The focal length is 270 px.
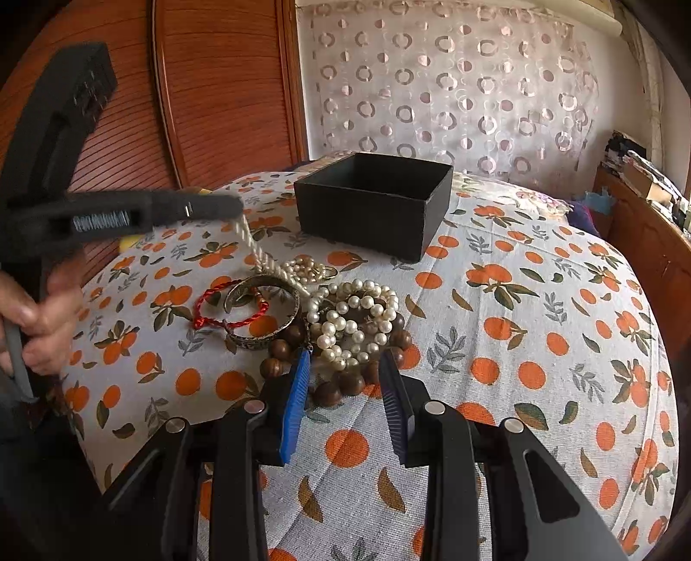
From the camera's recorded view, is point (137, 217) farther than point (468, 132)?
No

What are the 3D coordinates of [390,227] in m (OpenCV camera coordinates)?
(0.038, -0.052, 0.212)

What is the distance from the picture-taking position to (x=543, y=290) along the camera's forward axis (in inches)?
7.27

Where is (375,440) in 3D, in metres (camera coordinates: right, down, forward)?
(0.016, 0.075, 0.118)

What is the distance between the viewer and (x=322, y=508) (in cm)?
9.3

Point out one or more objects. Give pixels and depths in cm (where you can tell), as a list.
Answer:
- wooden headboard (216, 95): 74.3 cm
- patterned curtain (454, 86): 138.9 cm
- red cord bracelet (201, 321)
- coiled pearl bracelet (359, 315)
- metal bangle (264, 313)

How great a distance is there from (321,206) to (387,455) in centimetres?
20.5

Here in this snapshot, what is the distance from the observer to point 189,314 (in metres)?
0.194

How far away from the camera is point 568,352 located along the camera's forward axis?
0.450 feet

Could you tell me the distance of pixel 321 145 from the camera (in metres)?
2.157

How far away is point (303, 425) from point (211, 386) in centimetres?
6.6

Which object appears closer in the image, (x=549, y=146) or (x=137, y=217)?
(x=137, y=217)

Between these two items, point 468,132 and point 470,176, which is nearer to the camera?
point 470,176

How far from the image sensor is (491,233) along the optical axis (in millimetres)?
255

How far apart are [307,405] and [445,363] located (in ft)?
0.275

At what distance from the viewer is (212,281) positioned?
0.224m

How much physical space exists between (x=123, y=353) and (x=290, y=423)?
0.195m

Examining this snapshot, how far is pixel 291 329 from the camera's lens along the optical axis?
6.36 inches
